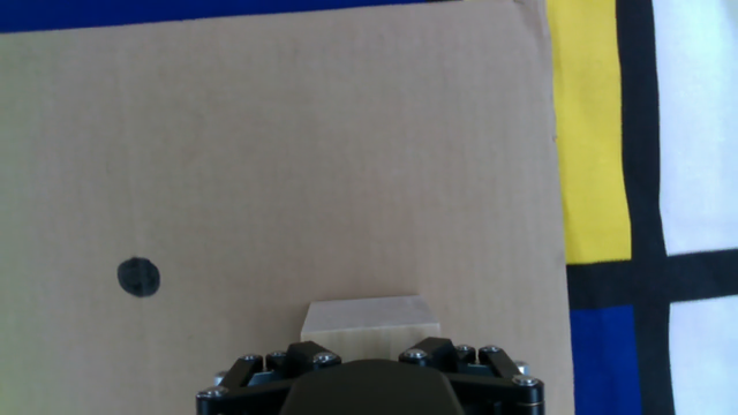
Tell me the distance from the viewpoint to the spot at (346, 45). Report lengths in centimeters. About 27.6 cm.
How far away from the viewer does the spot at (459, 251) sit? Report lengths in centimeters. About 28.2 cm.
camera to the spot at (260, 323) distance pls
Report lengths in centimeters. About 27.9 cm.
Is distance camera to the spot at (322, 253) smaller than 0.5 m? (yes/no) Yes.
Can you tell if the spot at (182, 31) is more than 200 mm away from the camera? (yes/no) Yes.
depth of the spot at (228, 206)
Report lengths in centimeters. About 27.6 cm.
